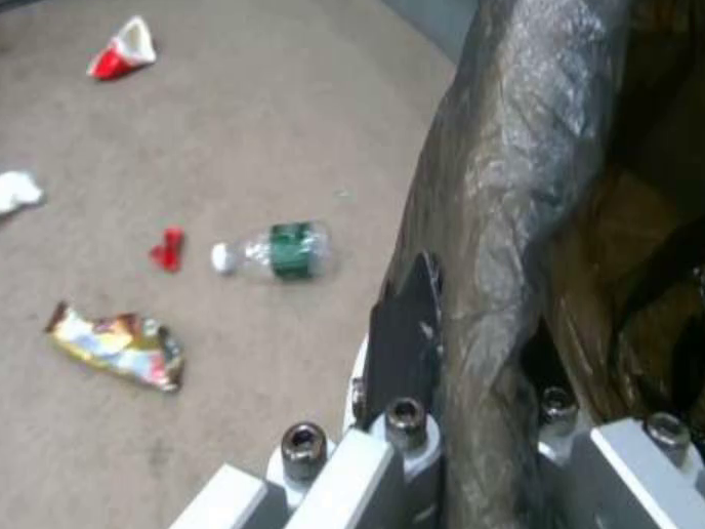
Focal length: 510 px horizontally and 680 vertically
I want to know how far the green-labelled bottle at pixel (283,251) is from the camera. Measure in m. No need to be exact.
0.68 m.
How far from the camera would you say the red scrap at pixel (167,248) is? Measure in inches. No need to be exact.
30 in.
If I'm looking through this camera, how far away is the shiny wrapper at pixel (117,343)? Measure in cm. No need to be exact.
65 cm.
